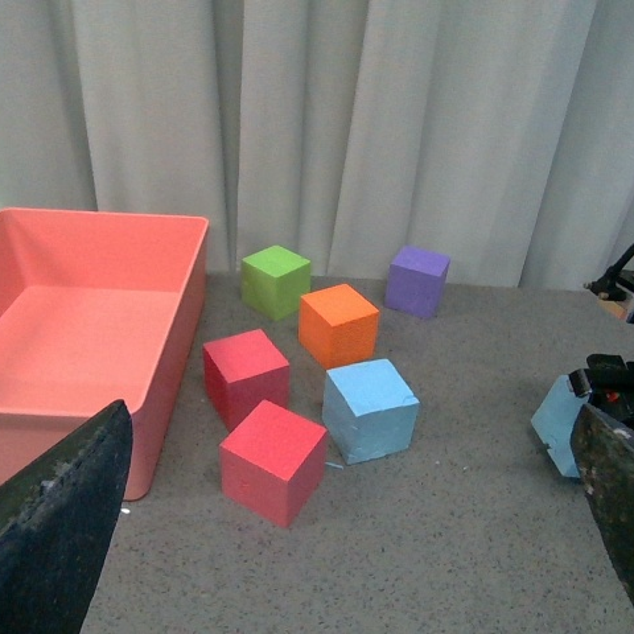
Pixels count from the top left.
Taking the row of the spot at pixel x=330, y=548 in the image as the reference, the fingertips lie above it.
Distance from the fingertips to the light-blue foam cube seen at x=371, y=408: 33.0 cm.
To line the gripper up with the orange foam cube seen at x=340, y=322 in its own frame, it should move 3.1 cm to the right and 19.6 cm down.
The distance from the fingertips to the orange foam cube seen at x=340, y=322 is 42.8 cm.
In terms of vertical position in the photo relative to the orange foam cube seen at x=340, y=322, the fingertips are further down.
